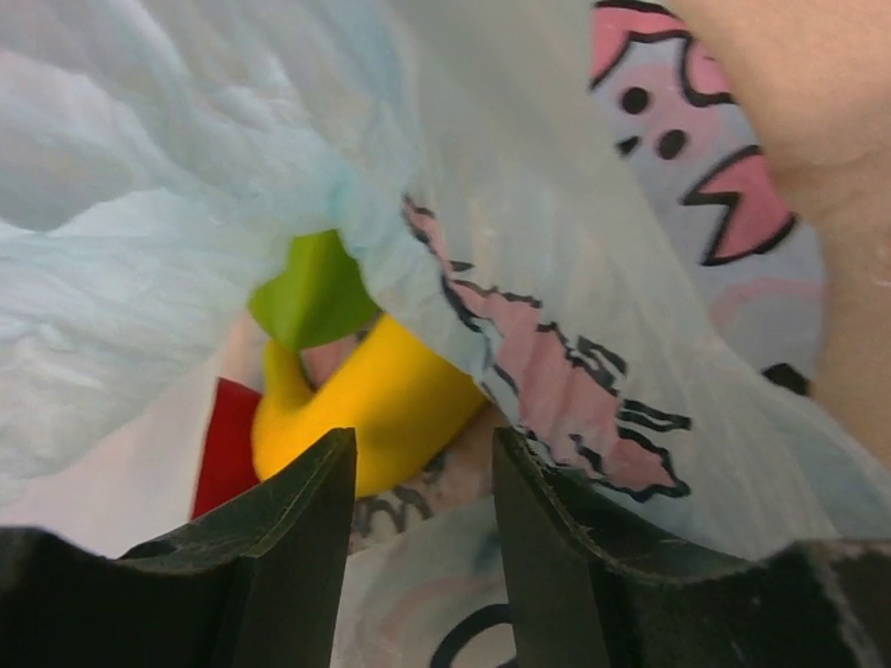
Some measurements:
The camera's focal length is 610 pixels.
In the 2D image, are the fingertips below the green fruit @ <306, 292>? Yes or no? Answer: Yes
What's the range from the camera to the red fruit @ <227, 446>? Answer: 220 mm
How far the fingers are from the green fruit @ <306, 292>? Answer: 61 mm
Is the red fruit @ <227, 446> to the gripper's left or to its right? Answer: Left
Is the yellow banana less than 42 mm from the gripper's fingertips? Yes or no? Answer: Yes
